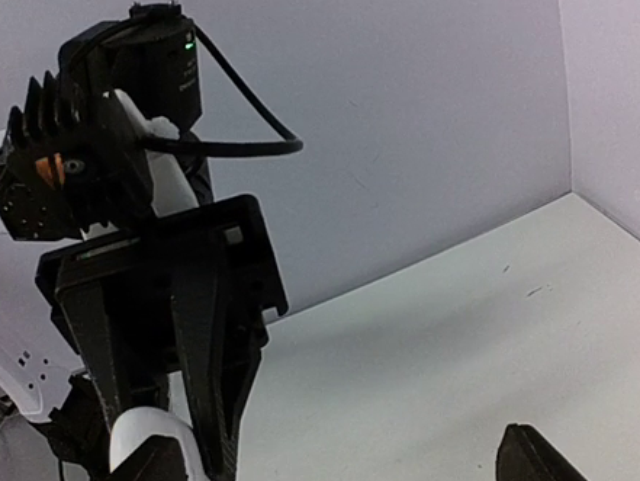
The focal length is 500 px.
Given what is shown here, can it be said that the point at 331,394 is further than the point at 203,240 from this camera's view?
Yes

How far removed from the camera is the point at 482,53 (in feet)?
2.03

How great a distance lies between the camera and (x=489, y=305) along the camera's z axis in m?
0.63

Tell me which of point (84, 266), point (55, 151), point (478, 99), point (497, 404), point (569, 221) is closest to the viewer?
point (55, 151)

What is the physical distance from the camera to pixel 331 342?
66.7 centimetres

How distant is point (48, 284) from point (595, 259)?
66.5 cm

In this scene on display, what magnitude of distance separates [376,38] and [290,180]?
21.3 cm

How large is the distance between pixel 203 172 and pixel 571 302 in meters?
0.51

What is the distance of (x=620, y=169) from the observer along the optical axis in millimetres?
631

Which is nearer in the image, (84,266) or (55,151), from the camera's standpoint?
(55,151)

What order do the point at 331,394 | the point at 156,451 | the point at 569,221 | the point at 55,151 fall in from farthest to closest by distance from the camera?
the point at 569,221 → the point at 331,394 → the point at 55,151 → the point at 156,451

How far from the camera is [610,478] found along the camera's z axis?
39.4 cm

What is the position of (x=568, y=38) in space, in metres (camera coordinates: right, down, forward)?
(0.360, -0.290, 0.622)

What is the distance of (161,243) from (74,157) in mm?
64

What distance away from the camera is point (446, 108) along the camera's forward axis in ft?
2.13

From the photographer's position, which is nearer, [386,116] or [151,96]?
[151,96]

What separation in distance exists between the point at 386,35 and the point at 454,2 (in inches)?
4.12

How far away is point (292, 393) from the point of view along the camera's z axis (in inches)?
24.19

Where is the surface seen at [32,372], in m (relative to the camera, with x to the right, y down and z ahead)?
(-0.300, 0.141, 0.453)

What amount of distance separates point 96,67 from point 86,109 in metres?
0.10

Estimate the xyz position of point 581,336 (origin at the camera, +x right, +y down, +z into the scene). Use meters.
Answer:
(0.314, 0.120, 0.542)

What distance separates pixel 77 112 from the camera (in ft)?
0.40

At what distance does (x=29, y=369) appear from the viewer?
45.1 cm
